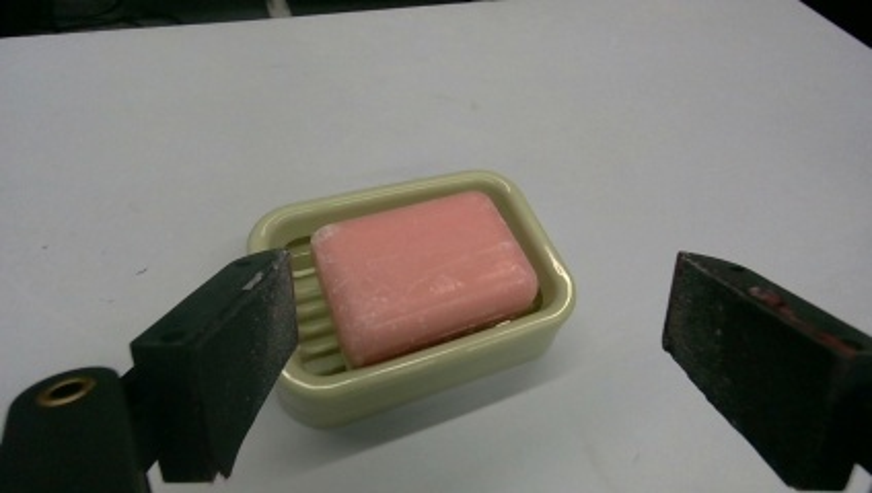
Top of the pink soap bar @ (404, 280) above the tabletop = 2 inches
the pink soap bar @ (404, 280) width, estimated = 3 inches
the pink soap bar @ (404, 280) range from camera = 6 inches
